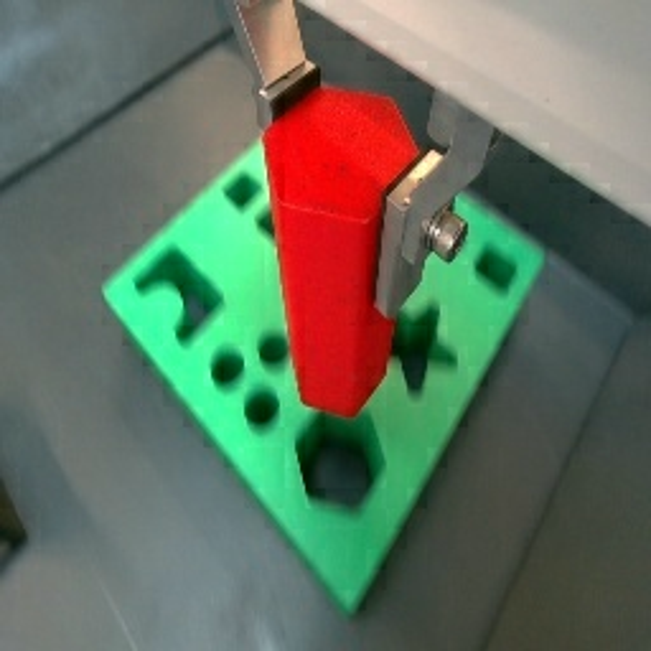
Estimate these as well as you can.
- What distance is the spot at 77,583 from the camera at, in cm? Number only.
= 25
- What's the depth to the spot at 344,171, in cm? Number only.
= 12
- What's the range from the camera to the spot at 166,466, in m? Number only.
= 0.28
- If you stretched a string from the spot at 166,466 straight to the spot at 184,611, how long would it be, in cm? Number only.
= 7
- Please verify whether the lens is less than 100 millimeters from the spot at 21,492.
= nope
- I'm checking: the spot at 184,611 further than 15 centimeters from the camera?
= yep
